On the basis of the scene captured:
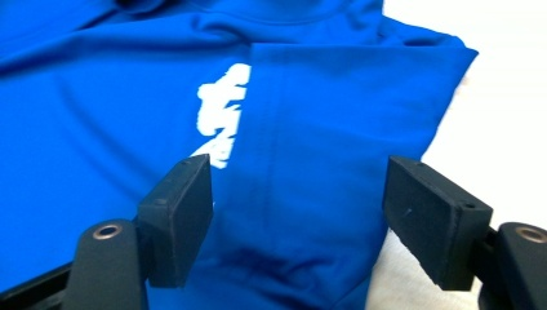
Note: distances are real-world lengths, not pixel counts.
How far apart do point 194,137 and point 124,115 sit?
0.04 meters

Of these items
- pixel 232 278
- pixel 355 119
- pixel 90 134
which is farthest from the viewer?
pixel 90 134

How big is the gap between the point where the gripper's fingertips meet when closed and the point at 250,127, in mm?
26

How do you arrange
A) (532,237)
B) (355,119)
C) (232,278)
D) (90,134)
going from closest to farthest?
1. (532,237)
2. (232,278)
3. (355,119)
4. (90,134)

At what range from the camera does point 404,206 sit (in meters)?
0.08

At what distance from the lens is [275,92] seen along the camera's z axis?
12.6cm

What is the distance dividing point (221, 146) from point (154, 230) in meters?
0.07

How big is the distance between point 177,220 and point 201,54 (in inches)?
4.61

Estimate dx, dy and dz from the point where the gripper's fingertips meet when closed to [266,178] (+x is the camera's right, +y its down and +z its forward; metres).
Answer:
(-0.011, 0.002, -0.009)

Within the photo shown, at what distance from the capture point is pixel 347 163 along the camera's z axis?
107mm

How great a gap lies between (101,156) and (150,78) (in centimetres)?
5.1

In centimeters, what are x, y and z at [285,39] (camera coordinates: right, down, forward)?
(0.6, -5.9, 14.2)

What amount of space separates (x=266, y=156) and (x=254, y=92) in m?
0.04

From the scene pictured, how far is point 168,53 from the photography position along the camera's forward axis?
158 millimetres

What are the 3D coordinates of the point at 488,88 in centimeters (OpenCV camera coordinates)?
(11.3, -3.5, 14.6)

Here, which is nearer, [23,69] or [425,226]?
[425,226]

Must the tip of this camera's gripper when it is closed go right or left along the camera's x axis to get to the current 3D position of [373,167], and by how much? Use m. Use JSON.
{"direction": "right", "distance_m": 0.029}

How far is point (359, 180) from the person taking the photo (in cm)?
10.3

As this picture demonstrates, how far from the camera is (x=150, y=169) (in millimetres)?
132

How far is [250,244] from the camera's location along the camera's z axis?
0.302ft

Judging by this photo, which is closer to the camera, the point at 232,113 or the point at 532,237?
the point at 532,237

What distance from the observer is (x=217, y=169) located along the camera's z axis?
114 millimetres

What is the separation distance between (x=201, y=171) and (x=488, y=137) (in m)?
0.14

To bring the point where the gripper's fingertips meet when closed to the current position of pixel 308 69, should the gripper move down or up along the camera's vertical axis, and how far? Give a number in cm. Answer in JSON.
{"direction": "up", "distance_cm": 4.6}

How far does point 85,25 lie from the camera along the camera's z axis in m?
0.17

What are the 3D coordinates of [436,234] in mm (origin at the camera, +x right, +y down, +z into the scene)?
(41, 20, 69)

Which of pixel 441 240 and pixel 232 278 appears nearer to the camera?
pixel 441 240
